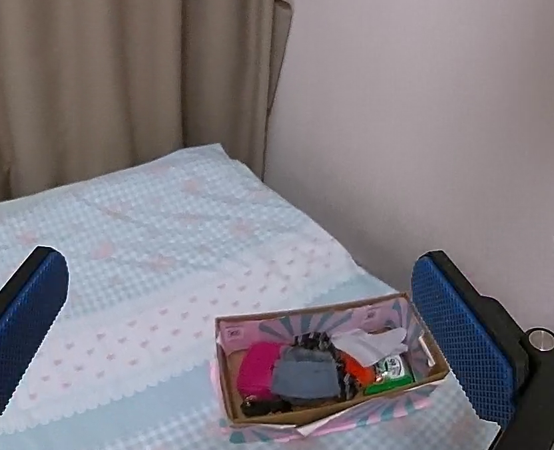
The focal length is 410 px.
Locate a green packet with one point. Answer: (392, 371)
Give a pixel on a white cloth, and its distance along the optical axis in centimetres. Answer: (367, 342), 63.2 cm
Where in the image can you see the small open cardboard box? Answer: (431, 383)
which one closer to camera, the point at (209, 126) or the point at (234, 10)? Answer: the point at (234, 10)
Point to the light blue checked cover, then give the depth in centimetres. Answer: (120, 248), 83.3 cm
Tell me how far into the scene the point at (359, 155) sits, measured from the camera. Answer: 93.4 cm
